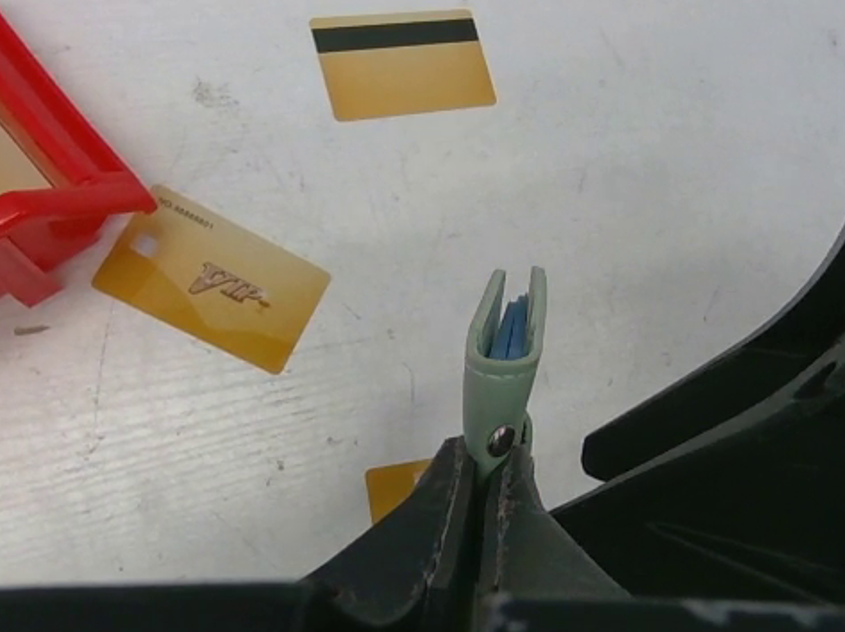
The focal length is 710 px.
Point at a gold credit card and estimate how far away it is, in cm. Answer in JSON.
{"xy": [411, 63], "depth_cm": 35.2}
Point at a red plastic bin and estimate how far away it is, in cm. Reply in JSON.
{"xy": [6, 247], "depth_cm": 22.5}
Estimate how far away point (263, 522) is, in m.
0.30
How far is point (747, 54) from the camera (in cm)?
42.6
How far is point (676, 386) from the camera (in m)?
0.21
